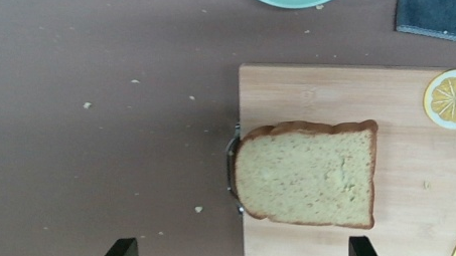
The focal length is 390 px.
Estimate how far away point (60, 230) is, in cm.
49.6
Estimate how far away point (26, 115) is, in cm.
44.8
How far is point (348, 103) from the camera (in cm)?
38.3
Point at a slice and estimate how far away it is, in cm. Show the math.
Location: (308, 172)
Edge pixels: (231, 170), (373, 174)
Size in pixels = √((373 − 231)² + (174 − 170)²) = 142 px
Actual size ≈ 14.3 cm
Depth = focal length × actual size ÷ size in pixels = 390 × 14.3 ÷ 142 = 39.3 cm
